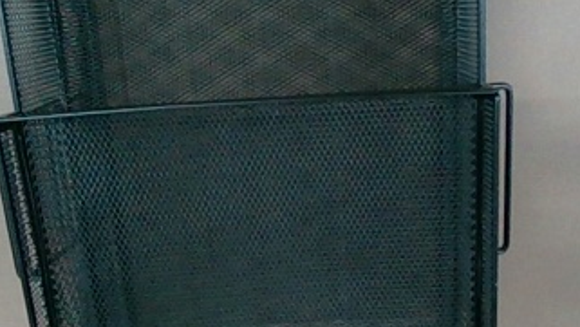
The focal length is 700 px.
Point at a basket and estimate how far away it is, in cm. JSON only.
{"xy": [259, 277], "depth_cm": 51.5}
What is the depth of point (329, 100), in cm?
34.0
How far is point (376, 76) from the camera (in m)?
0.479
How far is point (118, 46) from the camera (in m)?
0.475
